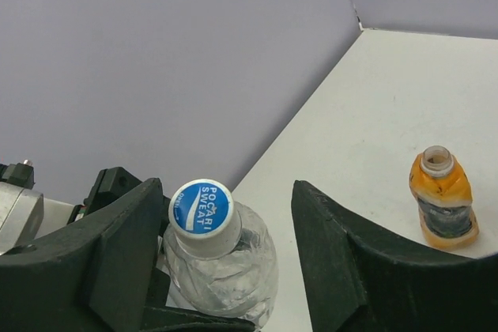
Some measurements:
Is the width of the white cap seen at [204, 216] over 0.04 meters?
No.
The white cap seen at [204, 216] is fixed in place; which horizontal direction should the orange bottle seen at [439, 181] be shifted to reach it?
Left.
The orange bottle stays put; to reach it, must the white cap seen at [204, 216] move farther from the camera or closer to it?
Farther.
